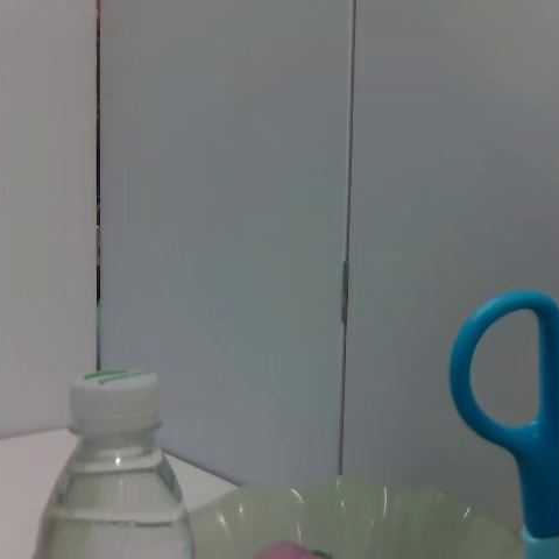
Q1. Does the bottle cap measure less than 5 centimeters from side to side? True or false?
A1. true

